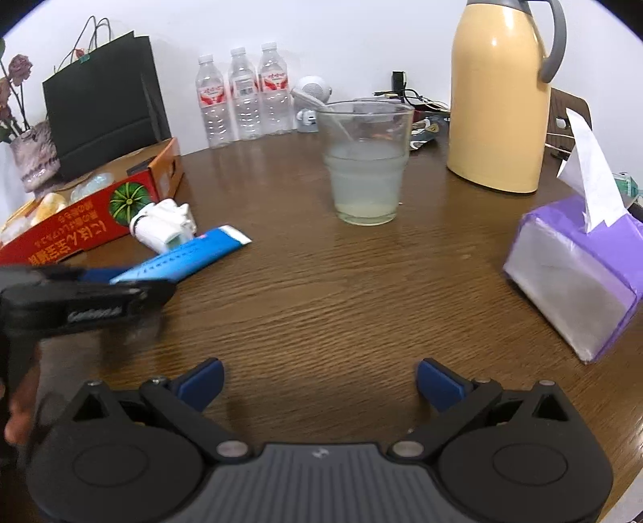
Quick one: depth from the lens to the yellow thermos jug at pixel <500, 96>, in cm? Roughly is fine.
About 24 centimetres.
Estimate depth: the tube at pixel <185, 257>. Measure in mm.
Its depth is about 231 millimetres.
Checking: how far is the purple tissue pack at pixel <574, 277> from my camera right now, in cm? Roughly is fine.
The depth is 13 centimetres.
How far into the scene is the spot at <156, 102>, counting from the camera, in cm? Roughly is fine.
Maybe 47 centimetres.
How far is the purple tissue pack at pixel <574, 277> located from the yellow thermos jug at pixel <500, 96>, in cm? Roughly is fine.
24 centimetres
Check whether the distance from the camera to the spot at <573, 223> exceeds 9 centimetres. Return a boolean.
True
